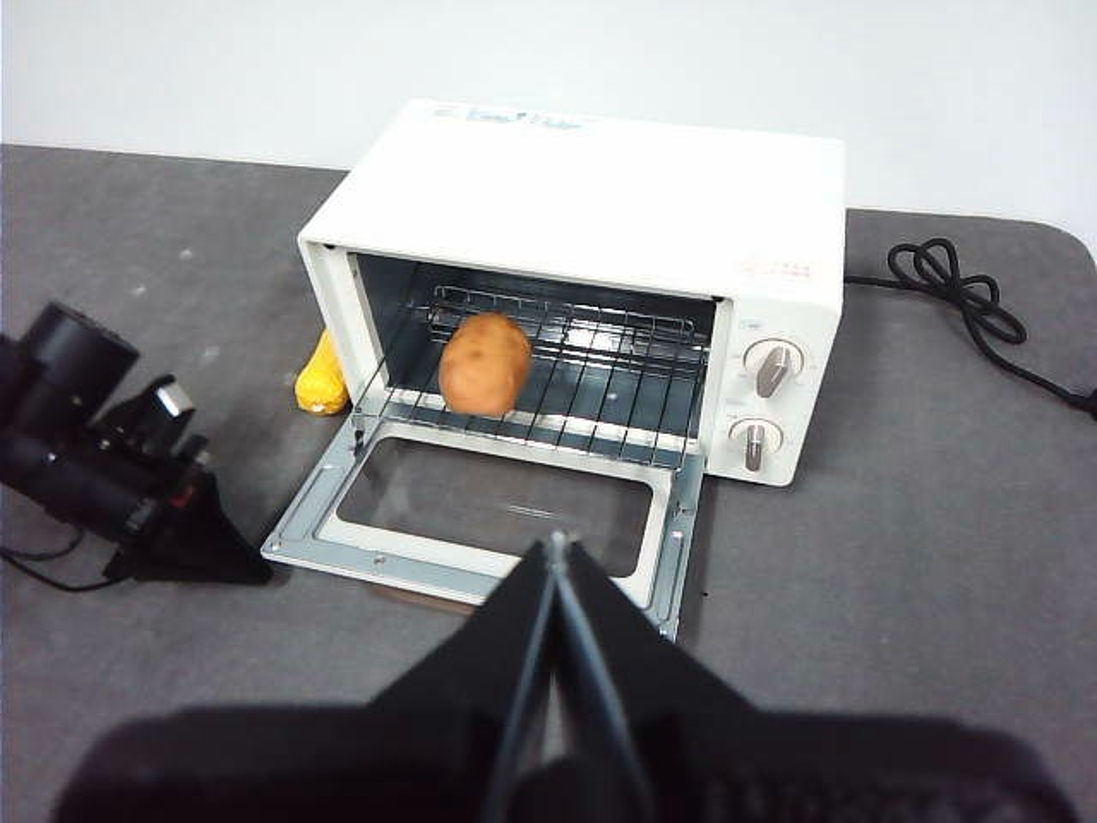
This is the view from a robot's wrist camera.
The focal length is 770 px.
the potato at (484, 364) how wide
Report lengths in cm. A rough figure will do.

Something like 6 cm.

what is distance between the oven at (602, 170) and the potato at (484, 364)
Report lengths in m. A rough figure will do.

0.17 m

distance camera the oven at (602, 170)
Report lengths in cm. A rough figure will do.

57 cm from the camera.

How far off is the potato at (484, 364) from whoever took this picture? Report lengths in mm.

533 mm or so.

